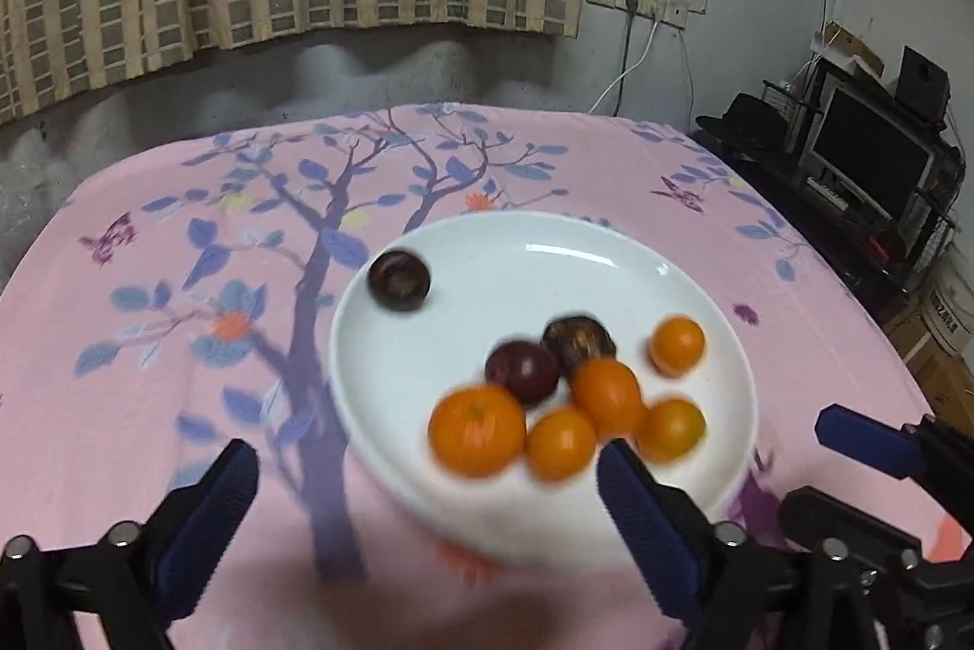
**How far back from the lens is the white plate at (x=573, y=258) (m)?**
0.308 meters.

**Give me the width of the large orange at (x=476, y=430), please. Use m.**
0.044 meters.

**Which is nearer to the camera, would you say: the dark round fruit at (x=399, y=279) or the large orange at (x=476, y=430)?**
The large orange.

